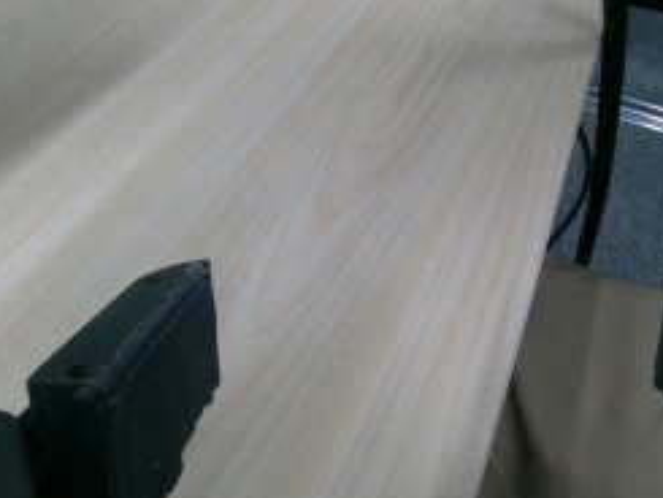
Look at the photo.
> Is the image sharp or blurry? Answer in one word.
Blurry
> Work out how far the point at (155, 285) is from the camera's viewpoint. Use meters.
0.093 m
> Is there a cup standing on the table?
No, there's no cup.
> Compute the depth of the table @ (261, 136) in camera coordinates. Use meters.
0.218 m
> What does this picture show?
A bare, pale wood-grain tabletop seen from above, with a black gripper finger at the lower left and grey carpet visible past the table's edge.
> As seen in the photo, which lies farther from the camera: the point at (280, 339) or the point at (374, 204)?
the point at (374, 204)
